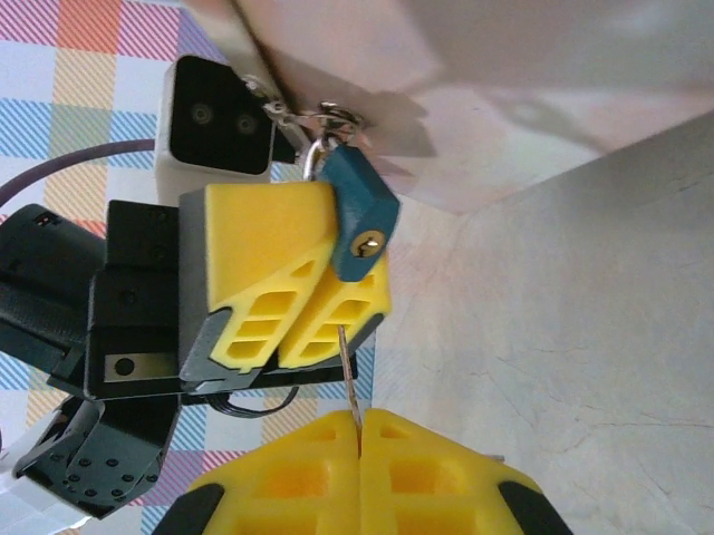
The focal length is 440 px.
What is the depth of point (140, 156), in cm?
67.7
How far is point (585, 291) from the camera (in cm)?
20.2
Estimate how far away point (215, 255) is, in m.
0.106
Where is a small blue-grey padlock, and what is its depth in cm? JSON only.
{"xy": [368, 206], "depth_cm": 9.5}
